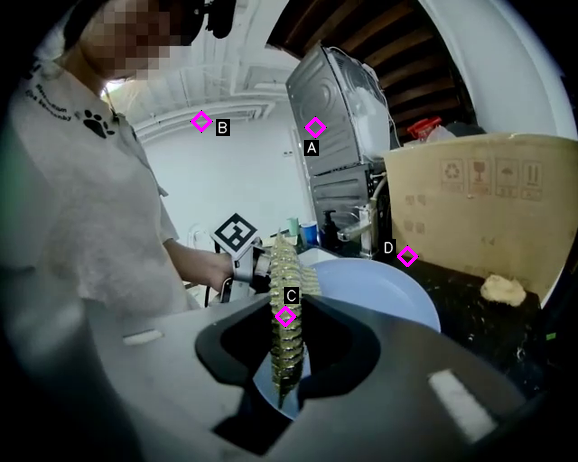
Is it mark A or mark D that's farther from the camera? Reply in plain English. Mark A is deeper.
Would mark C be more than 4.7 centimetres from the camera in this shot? Yes
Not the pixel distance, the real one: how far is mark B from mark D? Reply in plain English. Straight line: 269.6 centimetres.
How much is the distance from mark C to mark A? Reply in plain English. Best guess: 99.0 centimetres.
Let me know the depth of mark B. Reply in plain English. That's 152.7 centimetres.
